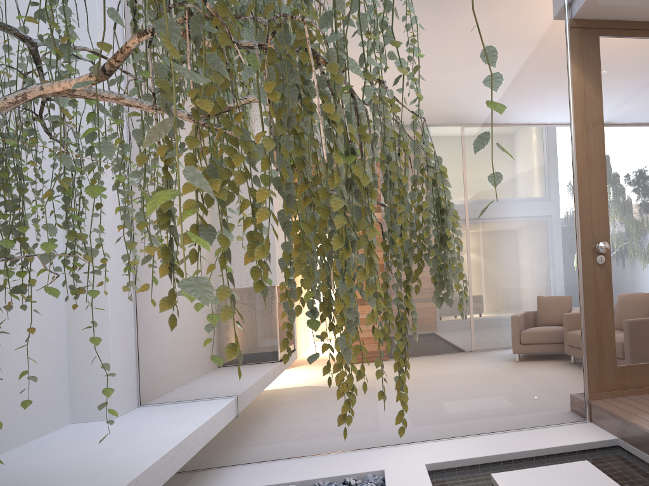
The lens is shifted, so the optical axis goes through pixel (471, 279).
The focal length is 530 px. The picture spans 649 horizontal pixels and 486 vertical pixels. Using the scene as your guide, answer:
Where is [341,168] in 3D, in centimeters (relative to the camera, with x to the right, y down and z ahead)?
(-18, -15, 72)

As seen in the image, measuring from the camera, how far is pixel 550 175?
3.39 metres

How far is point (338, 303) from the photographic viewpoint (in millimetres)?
1044

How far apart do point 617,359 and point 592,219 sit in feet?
3.05

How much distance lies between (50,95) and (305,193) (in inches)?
20.4

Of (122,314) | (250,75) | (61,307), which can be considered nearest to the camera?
(250,75)

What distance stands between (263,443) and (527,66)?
2.75 metres

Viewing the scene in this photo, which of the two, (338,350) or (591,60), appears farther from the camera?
(591,60)

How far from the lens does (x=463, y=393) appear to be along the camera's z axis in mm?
3249

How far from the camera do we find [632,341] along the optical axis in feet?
11.4

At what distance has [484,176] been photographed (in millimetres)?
3306

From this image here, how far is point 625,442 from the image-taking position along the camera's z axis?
9.65 ft

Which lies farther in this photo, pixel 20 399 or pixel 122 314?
pixel 122 314

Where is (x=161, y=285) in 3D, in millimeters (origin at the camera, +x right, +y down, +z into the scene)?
(-1719, 34, 2931)

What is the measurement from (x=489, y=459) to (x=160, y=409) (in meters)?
1.76

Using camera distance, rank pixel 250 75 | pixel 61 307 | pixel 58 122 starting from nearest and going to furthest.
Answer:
pixel 250 75 → pixel 58 122 → pixel 61 307

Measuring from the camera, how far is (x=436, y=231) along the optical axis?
1.23 metres

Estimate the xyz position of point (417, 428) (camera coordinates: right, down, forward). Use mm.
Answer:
(-325, 897, 3188)

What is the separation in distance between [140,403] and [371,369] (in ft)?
4.07

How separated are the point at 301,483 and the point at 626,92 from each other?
3.02m

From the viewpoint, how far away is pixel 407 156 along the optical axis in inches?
43.9

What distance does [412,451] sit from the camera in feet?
9.97

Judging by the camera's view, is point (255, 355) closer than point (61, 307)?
No
